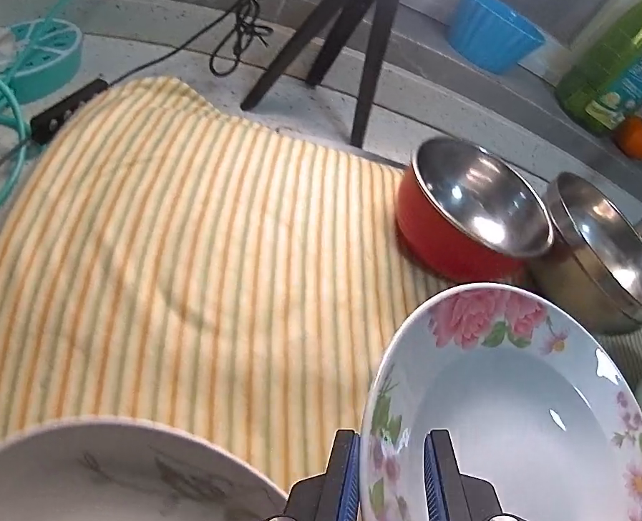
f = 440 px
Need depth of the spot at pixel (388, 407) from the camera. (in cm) 12.8 cm
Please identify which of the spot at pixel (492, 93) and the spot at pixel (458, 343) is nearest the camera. the spot at pixel (458, 343)
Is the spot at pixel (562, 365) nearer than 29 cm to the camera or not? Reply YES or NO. YES
